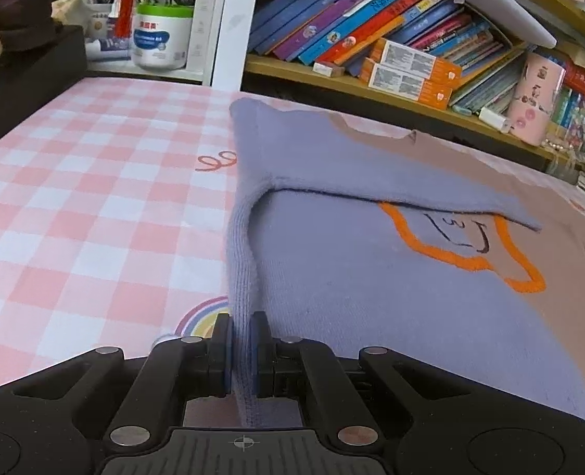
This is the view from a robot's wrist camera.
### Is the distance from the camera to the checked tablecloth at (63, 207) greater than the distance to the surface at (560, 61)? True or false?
false

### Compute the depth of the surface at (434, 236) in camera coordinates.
28.0 centimetres

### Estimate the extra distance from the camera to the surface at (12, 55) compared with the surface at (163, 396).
23.8 centimetres

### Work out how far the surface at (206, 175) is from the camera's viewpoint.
28.5 centimetres

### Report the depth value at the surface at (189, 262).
20.2 centimetres

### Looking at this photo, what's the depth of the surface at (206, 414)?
12.7 centimetres

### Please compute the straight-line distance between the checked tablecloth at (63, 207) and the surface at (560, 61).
88.1 centimetres

